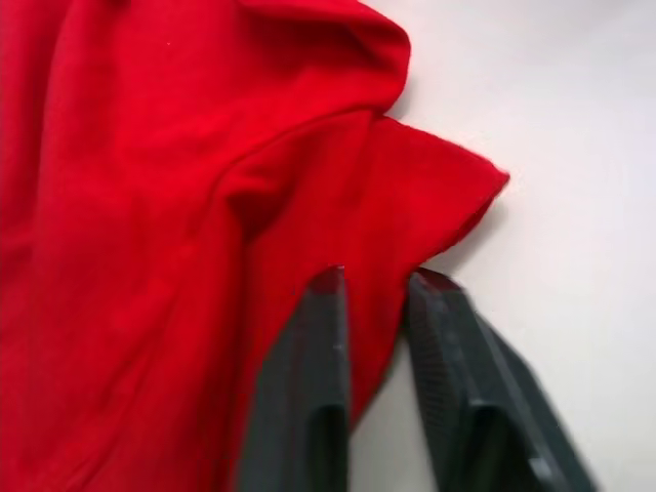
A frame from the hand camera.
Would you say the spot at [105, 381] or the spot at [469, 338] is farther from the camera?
The spot at [105, 381]

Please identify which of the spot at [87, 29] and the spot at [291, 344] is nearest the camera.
The spot at [291, 344]

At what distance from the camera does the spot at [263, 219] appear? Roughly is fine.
11 centimetres

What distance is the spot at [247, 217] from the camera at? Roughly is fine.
11 centimetres

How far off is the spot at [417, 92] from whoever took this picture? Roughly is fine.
12 centimetres

